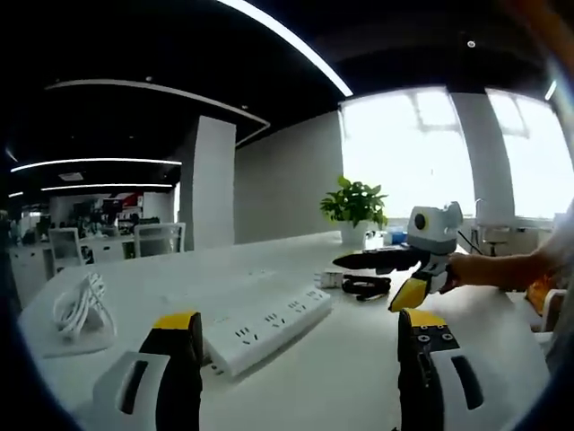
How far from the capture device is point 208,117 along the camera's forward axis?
235.2 cm

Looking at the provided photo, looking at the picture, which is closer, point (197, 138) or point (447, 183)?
point (447, 183)

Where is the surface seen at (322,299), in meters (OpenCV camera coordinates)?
(0.041, 0.111, 0.277)

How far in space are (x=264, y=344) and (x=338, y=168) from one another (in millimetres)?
2525

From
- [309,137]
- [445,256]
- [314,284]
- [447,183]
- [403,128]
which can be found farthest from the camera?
[309,137]

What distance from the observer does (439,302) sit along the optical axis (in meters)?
0.244

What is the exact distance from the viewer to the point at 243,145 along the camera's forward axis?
3.664m

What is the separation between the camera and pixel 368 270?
0.493 metres

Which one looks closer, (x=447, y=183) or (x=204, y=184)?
(x=447, y=183)

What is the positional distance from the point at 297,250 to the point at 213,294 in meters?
0.563

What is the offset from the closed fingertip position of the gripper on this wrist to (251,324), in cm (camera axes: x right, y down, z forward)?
(-4.8, 6.1, 7.0)

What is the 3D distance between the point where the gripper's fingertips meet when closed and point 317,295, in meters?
0.174

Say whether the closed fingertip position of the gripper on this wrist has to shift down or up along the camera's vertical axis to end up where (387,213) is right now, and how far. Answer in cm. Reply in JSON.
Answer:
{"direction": "up", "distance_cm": 22.5}

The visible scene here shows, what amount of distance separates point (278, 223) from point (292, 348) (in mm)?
2968

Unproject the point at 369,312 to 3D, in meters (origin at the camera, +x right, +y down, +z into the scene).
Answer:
(0.118, 0.134, 0.264)

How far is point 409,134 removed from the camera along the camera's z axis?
1877mm

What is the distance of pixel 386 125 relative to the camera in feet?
6.744

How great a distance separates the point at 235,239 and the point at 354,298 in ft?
12.572

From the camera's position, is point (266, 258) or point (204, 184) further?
point (204, 184)

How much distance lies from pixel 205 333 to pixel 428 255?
0.301 m

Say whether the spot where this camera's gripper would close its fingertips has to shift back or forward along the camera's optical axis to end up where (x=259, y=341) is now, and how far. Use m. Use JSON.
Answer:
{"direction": "forward", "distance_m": 0.047}

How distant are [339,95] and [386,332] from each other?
3.032 metres

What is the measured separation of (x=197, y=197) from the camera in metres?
2.370

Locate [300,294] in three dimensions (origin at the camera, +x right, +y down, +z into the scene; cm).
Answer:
(0.8, 10.4, 28.4)

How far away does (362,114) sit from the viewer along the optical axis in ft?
7.338

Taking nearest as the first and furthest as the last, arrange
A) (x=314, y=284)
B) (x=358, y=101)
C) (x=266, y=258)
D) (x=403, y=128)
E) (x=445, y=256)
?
(x=445, y=256), (x=314, y=284), (x=266, y=258), (x=403, y=128), (x=358, y=101)

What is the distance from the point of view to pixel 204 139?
7.726ft
